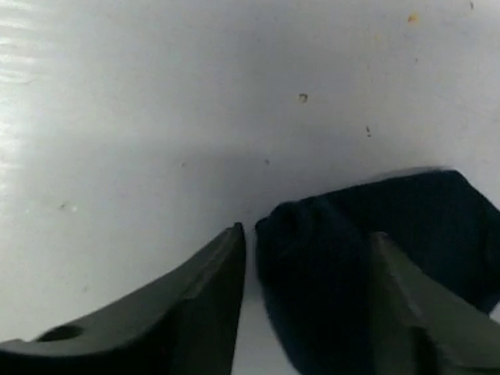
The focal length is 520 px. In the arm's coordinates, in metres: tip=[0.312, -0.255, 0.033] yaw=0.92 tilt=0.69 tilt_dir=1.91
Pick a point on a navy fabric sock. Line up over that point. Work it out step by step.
Navy fabric sock: pixel (312, 249)
Going straight down, the gripper lands at: (293, 228)
Error right in the picture ≈ 0.003 m
Error up in the picture ≈ -0.006 m
Picture right, in the arm's axes = (cos(yaw), sin(yaw)) = (cos(0.92), sin(0.92)) = (0.606, 0.796)
Picture up, in the arm's axes = (-sin(yaw), cos(yaw)) = (-0.796, 0.606)
Move = error right × picture right + error up × picture up = 0.003 × (0.606, 0.796) + (-0.006) × (-0.796, 0.606) = (0.007, -0.001) m
Goal = tip + move = (0.312, -0.255) + (0.007, -0.001) = (0.319, -0.256) m
Length of the move = √(0.007² + (-0.001)²) = 0.007 m
Already lined up (within 0.02 m)? 0.007 < 0.02, so yes
